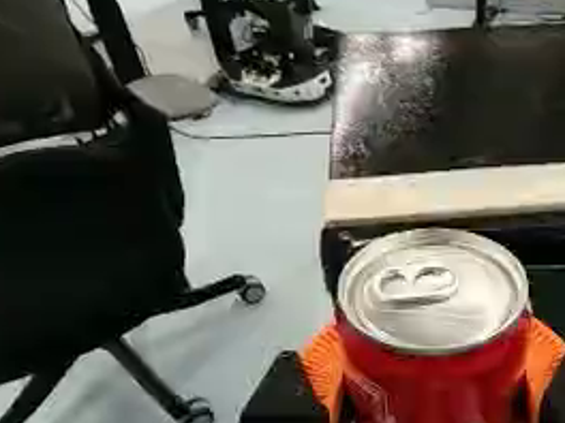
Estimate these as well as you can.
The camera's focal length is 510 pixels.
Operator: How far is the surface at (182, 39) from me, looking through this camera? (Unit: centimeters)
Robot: 339.4
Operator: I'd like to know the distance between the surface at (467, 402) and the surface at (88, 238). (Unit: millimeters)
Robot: 858
